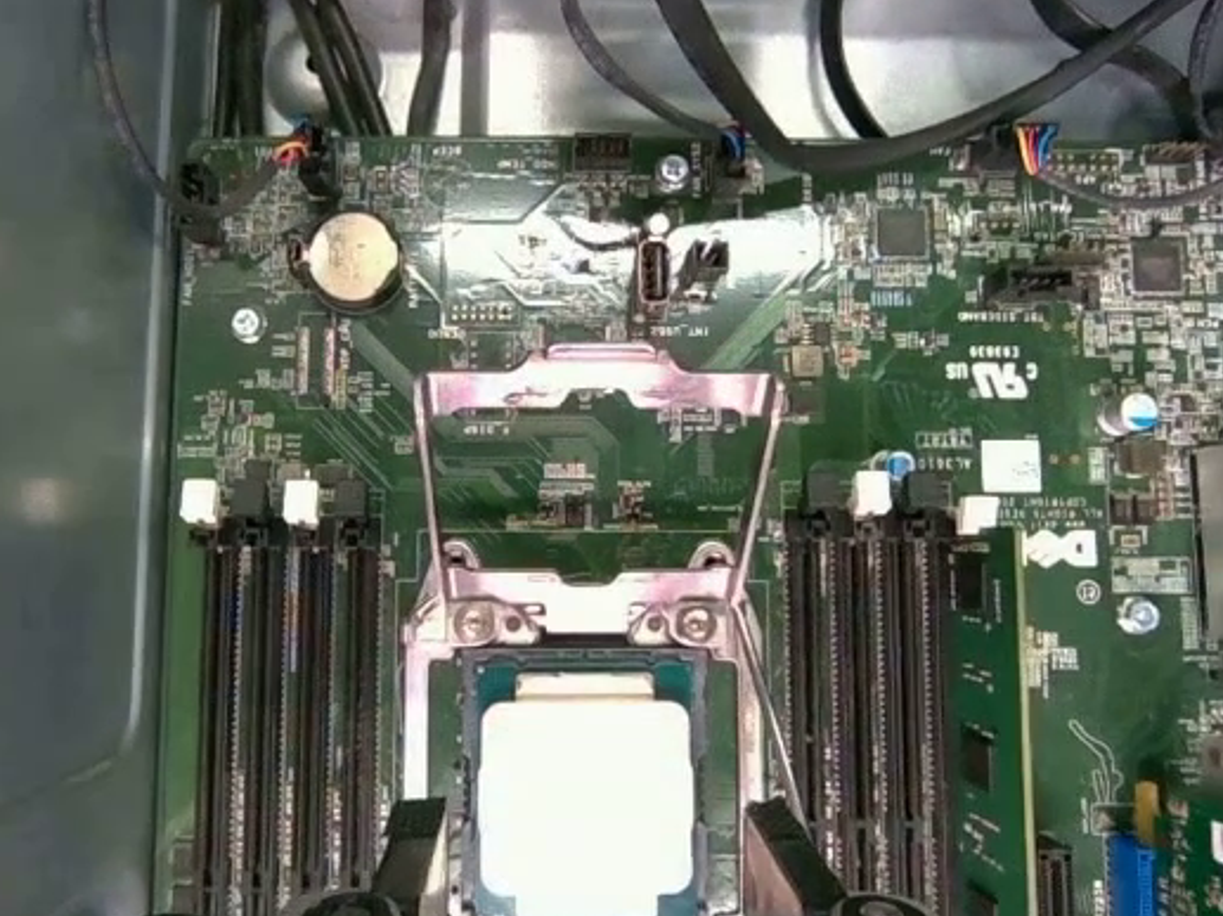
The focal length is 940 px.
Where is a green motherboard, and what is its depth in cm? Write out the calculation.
Location: (989, 368)
Endpoints: (170, 544), (1203, 578)
Apparent span = sqrt((1203 - 170)**2 + (578 - 544)**2) = 1034 px
Actual span ~ 22.5 cm
Distance from the camera = focal length * actual span / apparent span = 940 * 22.5 / 1034 = 20.5 cm
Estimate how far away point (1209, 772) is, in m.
0.176
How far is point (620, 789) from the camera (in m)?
0.190
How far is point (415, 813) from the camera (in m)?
0.138
